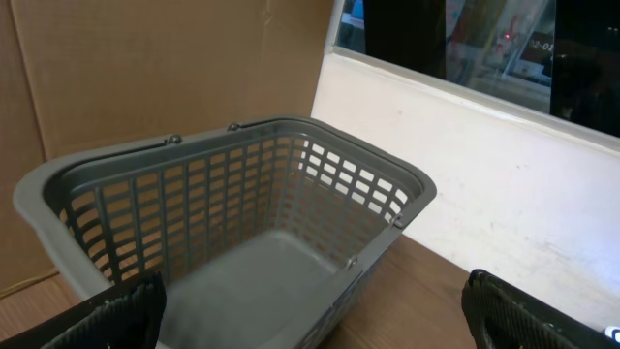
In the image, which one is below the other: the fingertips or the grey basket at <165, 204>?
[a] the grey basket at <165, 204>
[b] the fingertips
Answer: b
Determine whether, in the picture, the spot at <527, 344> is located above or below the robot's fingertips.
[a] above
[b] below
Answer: b
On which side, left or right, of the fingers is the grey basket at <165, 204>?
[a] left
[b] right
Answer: a
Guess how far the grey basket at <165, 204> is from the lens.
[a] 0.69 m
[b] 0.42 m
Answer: b
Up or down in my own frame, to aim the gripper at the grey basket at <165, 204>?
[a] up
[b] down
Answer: b
